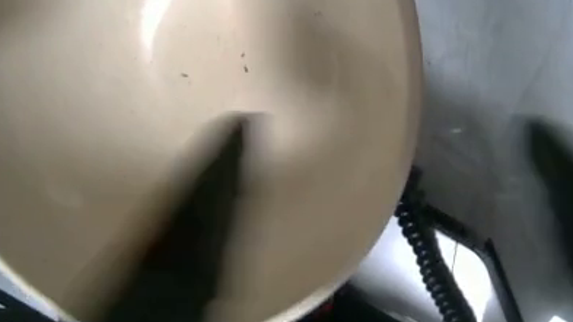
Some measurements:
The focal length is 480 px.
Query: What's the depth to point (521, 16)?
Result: Close to 21.1 in.
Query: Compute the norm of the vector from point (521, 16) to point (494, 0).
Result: It comes to 1.5 in.
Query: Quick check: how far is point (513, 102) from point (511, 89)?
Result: Around 0.7 in, point to point.
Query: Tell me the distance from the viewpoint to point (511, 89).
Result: It's about 22.0 in away.
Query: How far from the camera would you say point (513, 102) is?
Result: Its depth is about 22.0 in.
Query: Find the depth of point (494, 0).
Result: Maybe 21.5 in.
